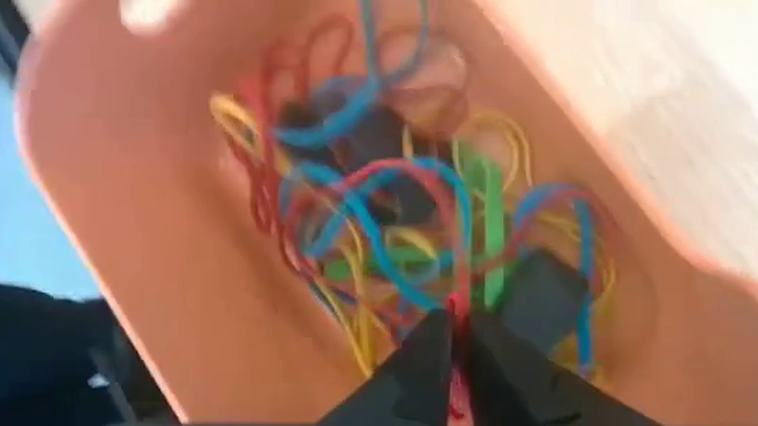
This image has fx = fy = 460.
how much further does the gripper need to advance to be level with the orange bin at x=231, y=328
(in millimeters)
47
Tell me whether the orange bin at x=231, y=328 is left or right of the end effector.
left
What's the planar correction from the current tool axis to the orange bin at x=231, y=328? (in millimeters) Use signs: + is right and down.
(-75, 28)
